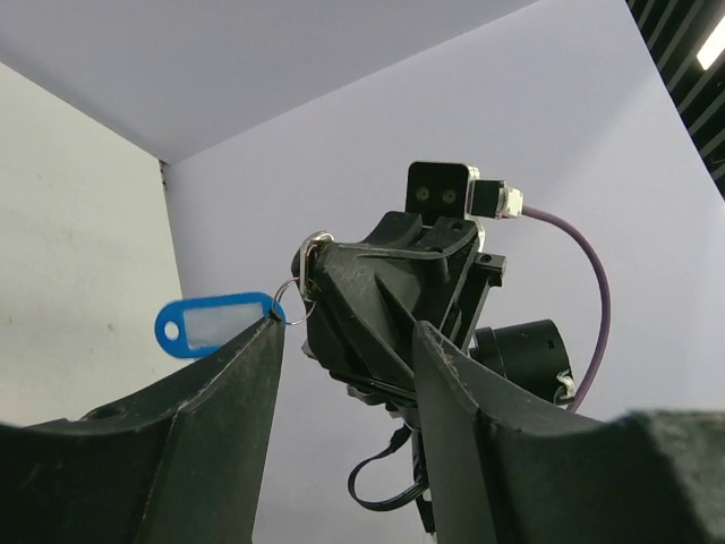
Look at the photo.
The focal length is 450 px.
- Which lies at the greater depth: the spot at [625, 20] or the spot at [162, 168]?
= spot at [162, 168]
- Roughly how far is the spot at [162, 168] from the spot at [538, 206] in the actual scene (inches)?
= 30.5
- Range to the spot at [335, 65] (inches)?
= 32.8
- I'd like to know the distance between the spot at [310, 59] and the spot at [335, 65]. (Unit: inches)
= 2.1
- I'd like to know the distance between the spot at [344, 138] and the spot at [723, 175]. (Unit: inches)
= 92.7
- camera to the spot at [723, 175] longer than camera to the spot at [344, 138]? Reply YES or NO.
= YES.
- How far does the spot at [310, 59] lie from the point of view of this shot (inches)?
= 31.6
